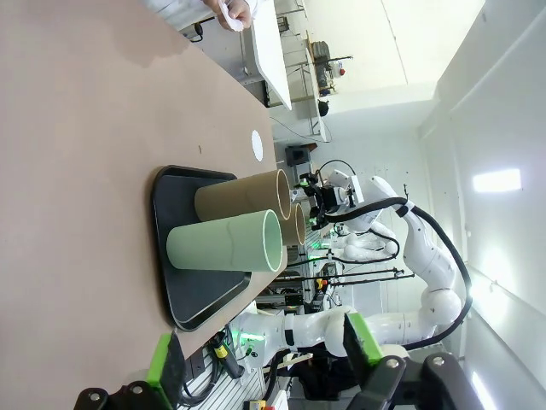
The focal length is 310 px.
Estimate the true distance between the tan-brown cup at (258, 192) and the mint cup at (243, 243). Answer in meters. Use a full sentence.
Measured in 3D, the distance from the tan-brown cup at (258, 192) to the mint cup at (243, 243) is 0.12 meters.
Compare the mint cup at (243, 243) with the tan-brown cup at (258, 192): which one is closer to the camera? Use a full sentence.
Of the tan-brown cup at (258, 192) and the mint cup at (243, 243), the one nearer the lens is the mint cup.
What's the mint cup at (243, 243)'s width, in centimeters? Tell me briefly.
In reality, the mint cup at (243, 243) is 7 centimeters wide.
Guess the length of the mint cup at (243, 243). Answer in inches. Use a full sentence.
The maximum extent of the mint cup at (243, 243) is roughly 7 inches.
